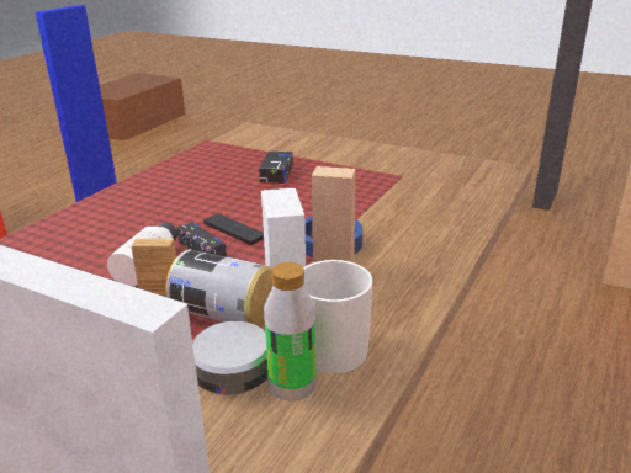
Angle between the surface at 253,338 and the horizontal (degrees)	0°
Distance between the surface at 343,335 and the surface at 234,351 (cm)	11.1 cm
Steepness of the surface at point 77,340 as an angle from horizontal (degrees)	90°
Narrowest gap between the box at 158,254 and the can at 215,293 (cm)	1.5 cm
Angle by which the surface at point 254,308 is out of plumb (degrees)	0°
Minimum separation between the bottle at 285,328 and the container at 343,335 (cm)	0.5 cm
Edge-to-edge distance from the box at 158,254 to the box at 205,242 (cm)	6.9 cm
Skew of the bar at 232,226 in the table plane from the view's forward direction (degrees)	48°
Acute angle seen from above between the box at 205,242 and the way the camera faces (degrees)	39°
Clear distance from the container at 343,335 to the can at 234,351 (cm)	3.0 cm
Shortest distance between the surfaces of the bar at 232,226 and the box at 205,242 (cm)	3.5 cm
